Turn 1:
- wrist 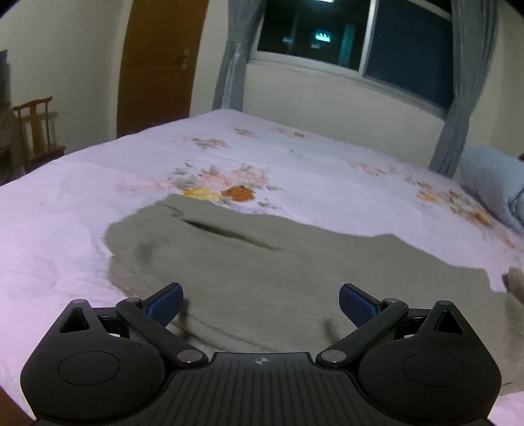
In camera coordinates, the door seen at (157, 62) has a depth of 1535mm.
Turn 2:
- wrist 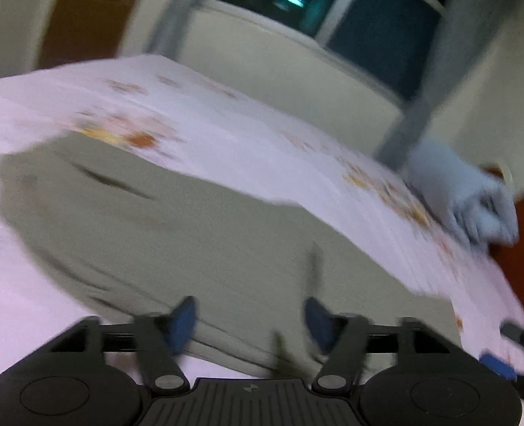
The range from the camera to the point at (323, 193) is 544mm.
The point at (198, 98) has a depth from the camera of 772mm.
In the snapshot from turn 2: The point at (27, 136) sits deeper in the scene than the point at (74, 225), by 80mm.
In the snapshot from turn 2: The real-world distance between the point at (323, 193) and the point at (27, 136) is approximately 523mm.
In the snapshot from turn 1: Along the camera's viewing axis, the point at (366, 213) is 425mm out.
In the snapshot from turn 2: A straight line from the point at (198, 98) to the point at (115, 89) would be 280mm long.
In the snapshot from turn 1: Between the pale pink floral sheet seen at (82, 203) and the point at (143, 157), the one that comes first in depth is the pale pink floral sheet seen at (82, 203).
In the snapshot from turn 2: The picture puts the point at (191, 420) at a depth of 45mm.
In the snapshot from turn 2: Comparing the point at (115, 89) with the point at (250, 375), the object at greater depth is the point at (115, 89).
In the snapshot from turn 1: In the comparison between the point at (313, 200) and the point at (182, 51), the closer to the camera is the point at (313, 200).
